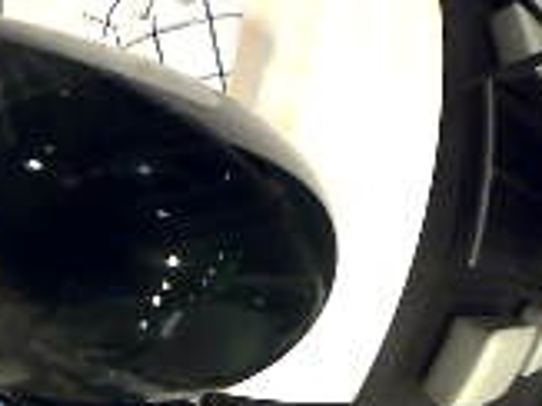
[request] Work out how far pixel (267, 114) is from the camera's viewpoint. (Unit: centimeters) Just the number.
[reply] 28.7
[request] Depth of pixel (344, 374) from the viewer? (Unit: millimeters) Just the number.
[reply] 320
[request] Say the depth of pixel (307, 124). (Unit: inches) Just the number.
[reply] 11.6
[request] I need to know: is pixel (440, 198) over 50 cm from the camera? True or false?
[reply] True
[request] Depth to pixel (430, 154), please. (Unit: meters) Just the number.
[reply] 0.322
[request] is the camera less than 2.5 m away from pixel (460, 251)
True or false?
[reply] True
